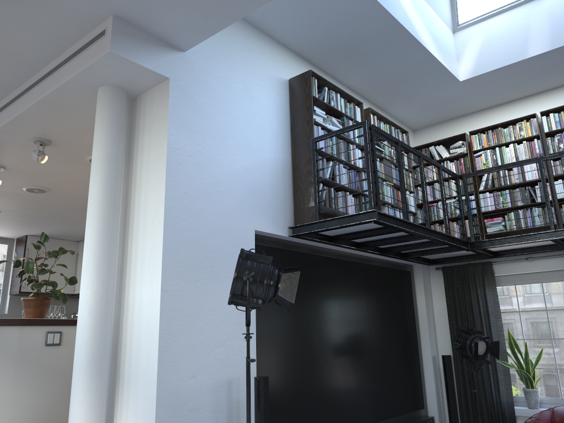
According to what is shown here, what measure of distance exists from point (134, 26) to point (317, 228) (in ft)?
7.54

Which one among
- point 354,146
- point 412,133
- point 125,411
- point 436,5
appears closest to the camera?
point 125,411

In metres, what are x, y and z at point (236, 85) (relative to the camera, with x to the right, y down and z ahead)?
(-0.42, -0.99, 4.54)

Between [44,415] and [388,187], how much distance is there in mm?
4229

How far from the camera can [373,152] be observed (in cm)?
437

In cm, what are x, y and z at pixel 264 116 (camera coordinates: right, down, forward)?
(-17, -74, 477)

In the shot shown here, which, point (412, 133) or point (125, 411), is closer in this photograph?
point (125, 411)

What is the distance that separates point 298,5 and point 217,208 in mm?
2122

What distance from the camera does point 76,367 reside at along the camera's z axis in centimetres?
340

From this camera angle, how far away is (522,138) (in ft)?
20.5

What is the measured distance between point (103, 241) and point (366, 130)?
7.82 feet

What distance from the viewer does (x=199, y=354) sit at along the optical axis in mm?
3584

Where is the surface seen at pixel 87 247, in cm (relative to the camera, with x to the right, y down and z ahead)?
(-144, 41, 363)

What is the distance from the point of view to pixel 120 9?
3560 mm

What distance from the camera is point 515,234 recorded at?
6.32 m

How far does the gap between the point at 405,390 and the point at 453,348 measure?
95cm

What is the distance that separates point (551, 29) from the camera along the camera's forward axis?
18.2 feet

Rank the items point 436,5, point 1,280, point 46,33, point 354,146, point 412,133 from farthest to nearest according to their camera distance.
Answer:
point 1,280 > point 412,133 > point 436,5 > point 354,146 > point 46,33

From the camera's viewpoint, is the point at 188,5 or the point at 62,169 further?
the point at 62,169

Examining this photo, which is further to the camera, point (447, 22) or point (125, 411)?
point (447, 22)

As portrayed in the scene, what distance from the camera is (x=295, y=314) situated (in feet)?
15.4

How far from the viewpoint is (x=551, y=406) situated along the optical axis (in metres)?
5.81

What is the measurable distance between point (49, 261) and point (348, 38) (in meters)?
7.58
